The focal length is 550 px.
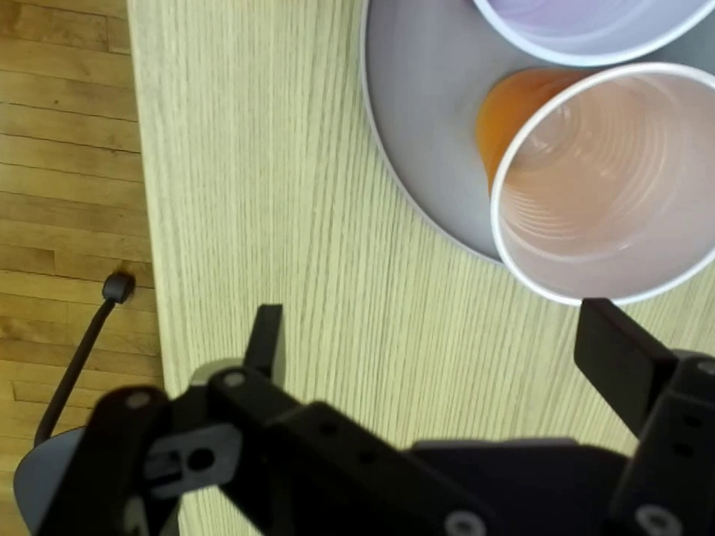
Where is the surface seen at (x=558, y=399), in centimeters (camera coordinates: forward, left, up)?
(39.2, -14.0, -9.2)

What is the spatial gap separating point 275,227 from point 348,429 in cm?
25.0

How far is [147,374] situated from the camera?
1.25 metres

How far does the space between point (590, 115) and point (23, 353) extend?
1.33m

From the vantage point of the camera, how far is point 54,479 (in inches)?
29.21

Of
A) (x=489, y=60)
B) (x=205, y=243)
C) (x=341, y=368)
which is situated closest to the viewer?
(x=489, y=60)

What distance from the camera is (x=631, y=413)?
13.8cm

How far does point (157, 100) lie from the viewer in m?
0.30

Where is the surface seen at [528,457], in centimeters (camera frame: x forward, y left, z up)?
(9.7, -3.0, -3.3)

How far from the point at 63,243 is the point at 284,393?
1.18 m

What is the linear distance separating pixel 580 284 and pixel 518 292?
0.337ft

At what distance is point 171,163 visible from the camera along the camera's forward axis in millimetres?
315

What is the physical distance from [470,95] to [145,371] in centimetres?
115.1

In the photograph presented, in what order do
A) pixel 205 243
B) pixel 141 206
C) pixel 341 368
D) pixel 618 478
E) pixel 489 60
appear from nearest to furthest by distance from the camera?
pixel 618 478 < pixel 489 60 < pixel 205 243 < pixel 341 368 < pixel 141 206

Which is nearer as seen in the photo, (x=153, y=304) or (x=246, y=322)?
(x=246, y=322)

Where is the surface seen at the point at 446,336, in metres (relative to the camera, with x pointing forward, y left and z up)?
(0.368, -0.059, -0.045)

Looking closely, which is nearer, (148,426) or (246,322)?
(148,426)

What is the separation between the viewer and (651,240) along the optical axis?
259 millimetres

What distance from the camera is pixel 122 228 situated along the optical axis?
3.637ft

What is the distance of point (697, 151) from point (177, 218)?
0.27 metres

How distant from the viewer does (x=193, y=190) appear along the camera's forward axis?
32.2 centimetres

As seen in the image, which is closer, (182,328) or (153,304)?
(182,328)

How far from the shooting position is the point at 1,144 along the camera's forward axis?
103.0cm
